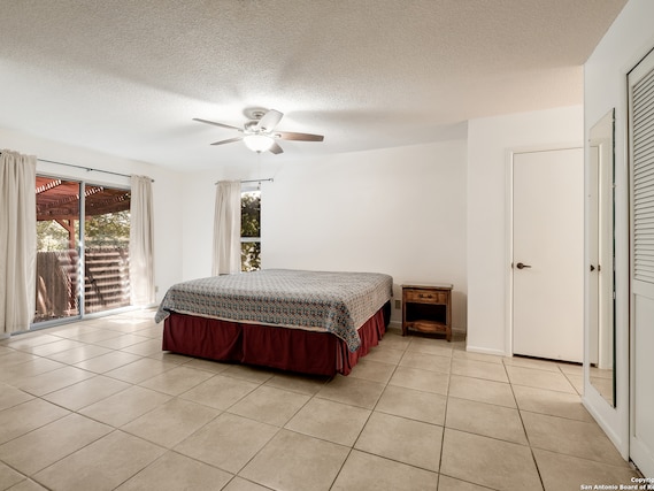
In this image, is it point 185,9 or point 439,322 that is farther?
point 439,322

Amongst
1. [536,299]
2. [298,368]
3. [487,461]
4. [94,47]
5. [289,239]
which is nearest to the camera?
[487,461]

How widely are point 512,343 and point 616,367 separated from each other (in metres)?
1.47

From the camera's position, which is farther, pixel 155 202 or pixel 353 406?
pixel 155 202

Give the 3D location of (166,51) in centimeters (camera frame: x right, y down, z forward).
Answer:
(-108, -129, 203)

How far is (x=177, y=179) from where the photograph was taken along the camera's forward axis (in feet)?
19.1

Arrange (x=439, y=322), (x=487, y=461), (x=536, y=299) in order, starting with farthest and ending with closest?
(x=439, y=322)
(x=536, y=299)
(x=487, y=461)

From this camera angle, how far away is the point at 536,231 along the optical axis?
3152mm

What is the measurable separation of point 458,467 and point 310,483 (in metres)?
0.75

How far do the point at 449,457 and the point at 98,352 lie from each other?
3393 mm

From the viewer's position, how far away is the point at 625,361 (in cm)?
173

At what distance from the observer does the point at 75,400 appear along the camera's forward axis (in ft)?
7.18

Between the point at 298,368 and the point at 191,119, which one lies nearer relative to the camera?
the point at 298,368

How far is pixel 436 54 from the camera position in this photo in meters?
2.18

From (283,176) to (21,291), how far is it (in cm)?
374

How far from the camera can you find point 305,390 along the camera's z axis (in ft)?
8.06

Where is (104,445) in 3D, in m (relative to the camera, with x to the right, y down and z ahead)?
(-1.26, 1.13, 1.70)

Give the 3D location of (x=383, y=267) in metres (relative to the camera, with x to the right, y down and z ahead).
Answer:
(0.78, 0.31, 4.47)

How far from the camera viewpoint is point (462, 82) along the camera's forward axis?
2585 millimetres

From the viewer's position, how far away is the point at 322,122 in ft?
11.2

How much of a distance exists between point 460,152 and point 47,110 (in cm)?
458

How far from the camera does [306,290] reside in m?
2.92

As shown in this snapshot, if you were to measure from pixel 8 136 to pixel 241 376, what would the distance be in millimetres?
3994
